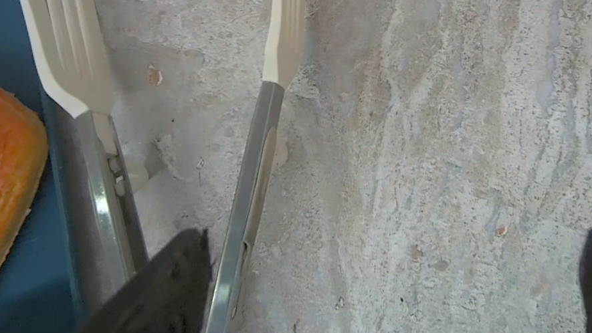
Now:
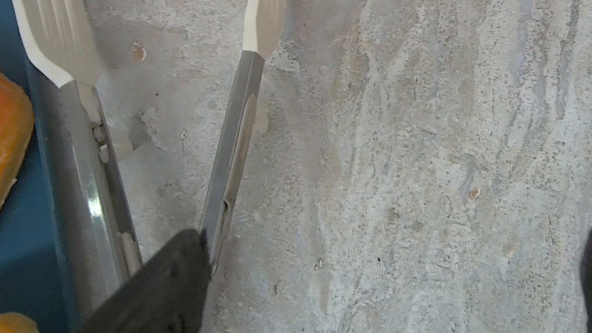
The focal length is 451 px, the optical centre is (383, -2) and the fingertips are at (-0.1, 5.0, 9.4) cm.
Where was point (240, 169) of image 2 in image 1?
[260, 207]
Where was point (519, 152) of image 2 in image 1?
[548, 188]
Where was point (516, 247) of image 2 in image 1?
[545, 290]
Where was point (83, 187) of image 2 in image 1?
[98, 219]
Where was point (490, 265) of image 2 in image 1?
[518, 308]
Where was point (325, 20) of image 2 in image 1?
[345, 44]
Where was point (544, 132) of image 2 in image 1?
[573, 166]
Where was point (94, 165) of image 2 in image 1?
[110, 198]
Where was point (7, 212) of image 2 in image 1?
[20, 246]
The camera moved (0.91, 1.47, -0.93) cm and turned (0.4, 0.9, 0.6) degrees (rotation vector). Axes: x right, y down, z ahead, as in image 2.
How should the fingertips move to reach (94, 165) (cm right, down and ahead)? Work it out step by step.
In image 1: (110, 198)
Lens distortion: small
Corrected for the turn = (110, 198) rotated by (-0.4, -0.9, -0.6) degrees = (102, 207)
Shift in y = 207 - 165 = 42 px
Pixels from centre = 207 - (-2) = 209 px
Depth = (focal length · move down - pixels from centre · move ahead) / shift = (451 · 1.47 - 209 · (-0.93)) / 42 = (662.97 - (-194.37)) / 42 = 857.34 / 42 = 20.4 cm
Right of the camera ≈ -13.0 cm
Down from the camera ≈ 7.0 cm
Offset = (right, down, depth) - fingertips = (-13.0, 7.0, 20.4) - (-0.1, 5.0, 9.4) = (-12.9, 2.0, 11.0) cm
Is that point where the fingertips would close? no
